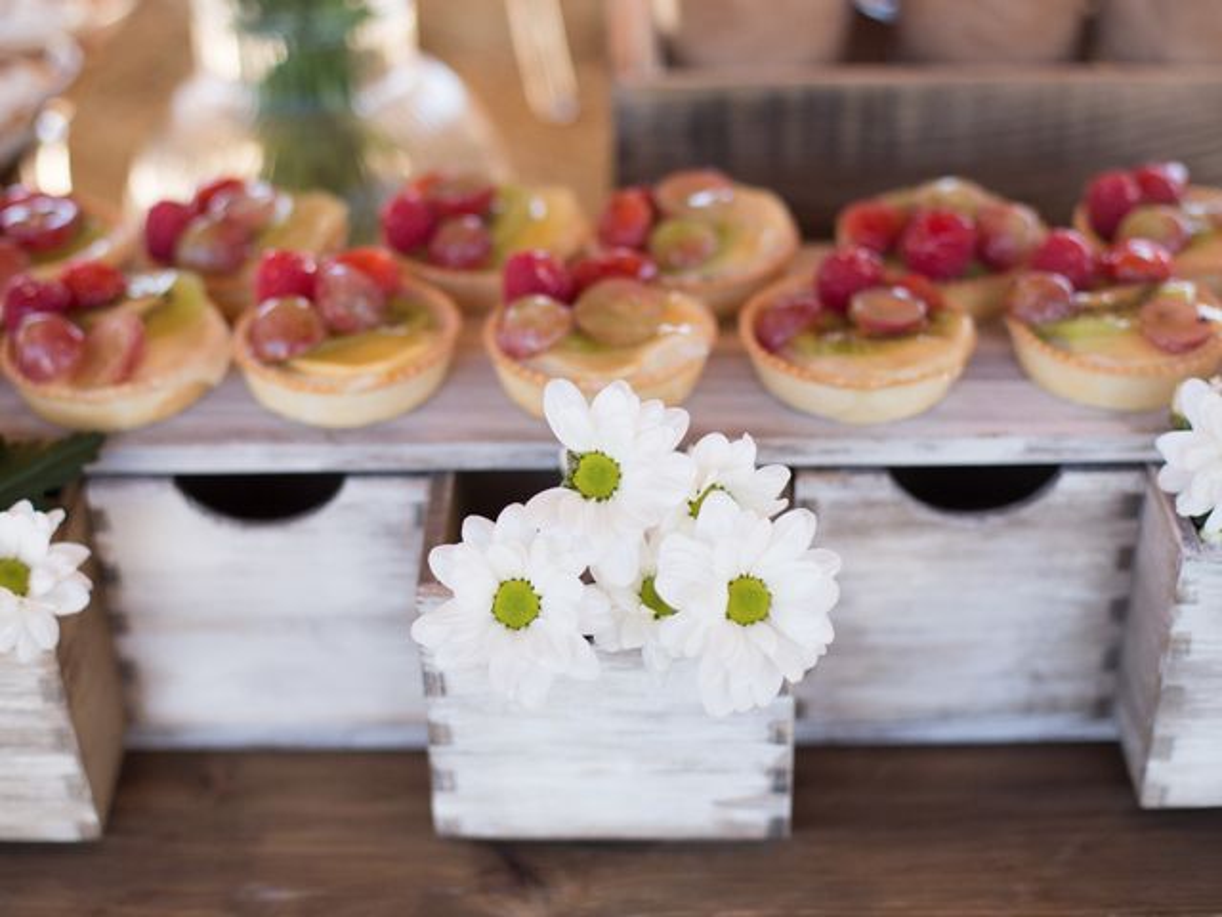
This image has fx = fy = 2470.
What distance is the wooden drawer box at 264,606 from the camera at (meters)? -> 0.872
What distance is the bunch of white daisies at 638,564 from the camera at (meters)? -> 0.762
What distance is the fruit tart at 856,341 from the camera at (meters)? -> 0.850
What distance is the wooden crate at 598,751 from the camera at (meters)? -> 0.822
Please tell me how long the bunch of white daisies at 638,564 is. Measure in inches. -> 4.9
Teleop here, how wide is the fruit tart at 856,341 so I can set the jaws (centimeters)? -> 8.0
